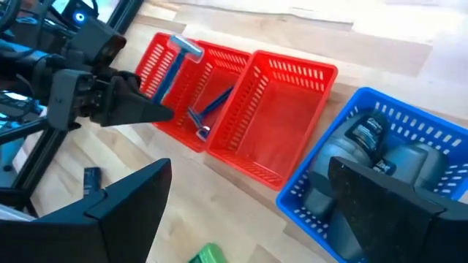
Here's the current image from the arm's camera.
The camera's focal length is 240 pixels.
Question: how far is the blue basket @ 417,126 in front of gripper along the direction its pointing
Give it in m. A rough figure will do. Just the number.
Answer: 0.12

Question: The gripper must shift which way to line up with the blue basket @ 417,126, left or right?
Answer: right

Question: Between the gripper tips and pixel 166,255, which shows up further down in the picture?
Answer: pixel 166,255

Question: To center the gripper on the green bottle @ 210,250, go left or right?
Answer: left

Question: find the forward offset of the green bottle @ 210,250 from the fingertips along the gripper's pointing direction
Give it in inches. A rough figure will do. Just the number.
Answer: 5

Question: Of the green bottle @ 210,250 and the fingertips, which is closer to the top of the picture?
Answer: the fingertips

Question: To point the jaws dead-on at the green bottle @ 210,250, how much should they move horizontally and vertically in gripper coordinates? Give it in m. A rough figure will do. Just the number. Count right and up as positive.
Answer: [-0.04, -0.20]

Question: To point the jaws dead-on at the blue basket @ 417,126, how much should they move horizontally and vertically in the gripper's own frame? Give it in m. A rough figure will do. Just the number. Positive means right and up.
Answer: [0.17, -0.02]

